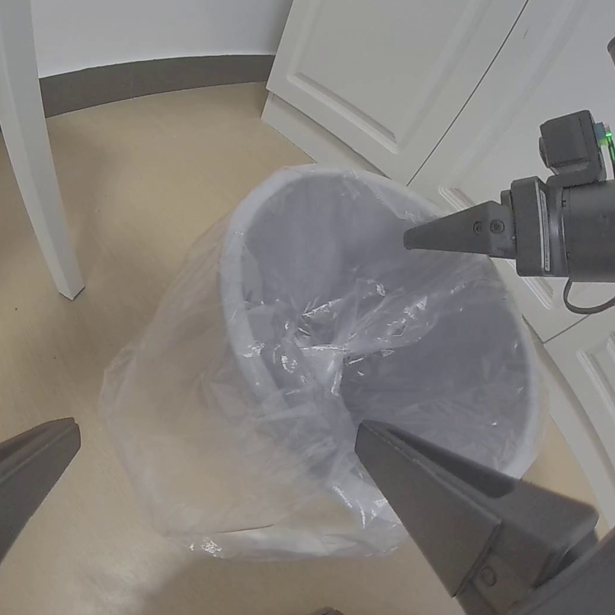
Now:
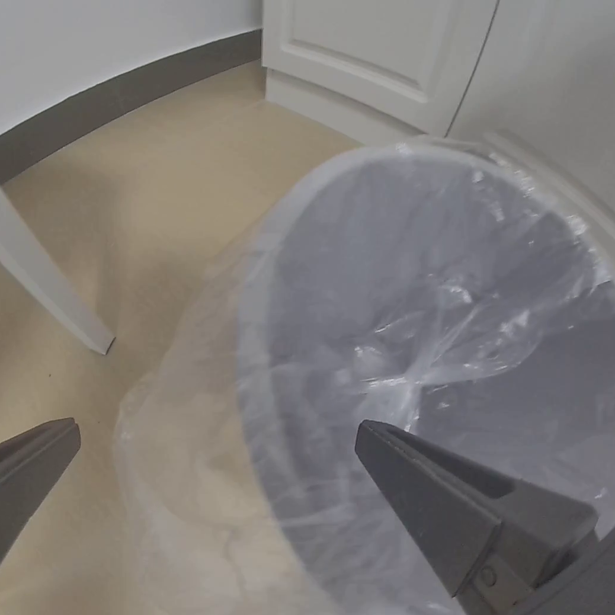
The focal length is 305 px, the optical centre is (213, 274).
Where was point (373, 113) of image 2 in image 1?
[350, 153]
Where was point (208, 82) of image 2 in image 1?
[213, 90]
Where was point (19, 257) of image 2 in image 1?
[37, 185]
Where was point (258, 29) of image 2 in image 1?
[270, 55]
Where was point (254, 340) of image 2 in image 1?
[230, 253]
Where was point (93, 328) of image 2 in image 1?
[72, 274]
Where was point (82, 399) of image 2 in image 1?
[43, 335]
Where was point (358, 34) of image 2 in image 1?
[355, 83]
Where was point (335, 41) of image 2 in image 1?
[333, 84]
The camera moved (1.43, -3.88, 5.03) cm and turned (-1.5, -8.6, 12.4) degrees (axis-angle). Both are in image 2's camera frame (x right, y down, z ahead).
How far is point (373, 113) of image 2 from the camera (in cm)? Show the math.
In image 1: (350, 153)
Lens distortion: too large to triangulate
Depth ~ 48.5 cm
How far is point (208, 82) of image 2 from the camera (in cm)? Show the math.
In image 1: (213, 90)
Lens distortion: too large to triangulate
Depth ~ 73.9 cm
